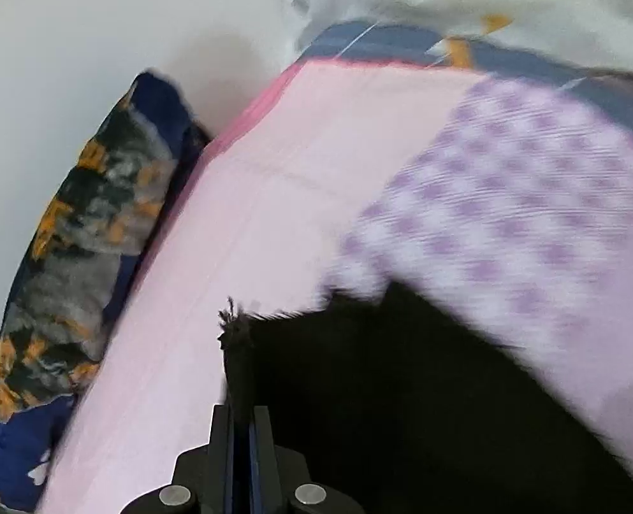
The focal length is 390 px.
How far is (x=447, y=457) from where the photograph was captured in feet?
0.436

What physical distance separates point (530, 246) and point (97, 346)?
44.0 cm

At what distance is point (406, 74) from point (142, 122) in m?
0.262

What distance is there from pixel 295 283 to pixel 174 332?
138 millimetres

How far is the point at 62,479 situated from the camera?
0.367 meters

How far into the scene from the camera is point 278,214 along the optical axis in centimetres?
29.8

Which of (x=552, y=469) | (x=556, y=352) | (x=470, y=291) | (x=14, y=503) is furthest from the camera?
(x=14, y=503)

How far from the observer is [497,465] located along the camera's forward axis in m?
0.121

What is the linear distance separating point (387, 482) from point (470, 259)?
104 mm

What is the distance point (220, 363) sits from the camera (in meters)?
0.263

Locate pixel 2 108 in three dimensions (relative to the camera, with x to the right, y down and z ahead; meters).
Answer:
(-0.382, -0.213, 0.358)

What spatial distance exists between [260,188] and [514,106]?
0.707 feet

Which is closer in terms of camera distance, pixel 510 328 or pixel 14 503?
pixel 510 328

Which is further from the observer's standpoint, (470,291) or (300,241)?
(300,241)

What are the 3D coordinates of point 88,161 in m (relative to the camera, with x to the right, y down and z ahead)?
(-0.244, -0.115, 0.373)

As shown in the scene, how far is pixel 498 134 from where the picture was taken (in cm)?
22.0

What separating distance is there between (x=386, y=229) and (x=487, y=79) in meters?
0.150

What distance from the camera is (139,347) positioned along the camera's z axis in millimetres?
357

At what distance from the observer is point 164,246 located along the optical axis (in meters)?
0.410

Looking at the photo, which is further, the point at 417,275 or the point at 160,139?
the point at 160,139

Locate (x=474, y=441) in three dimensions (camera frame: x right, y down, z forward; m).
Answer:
(0.064, 0.067, 0.131)

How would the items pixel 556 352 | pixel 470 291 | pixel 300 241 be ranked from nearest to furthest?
1. pixel 556 352
2. pixel 470 291
3. pixel 300 241

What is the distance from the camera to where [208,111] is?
0.522m
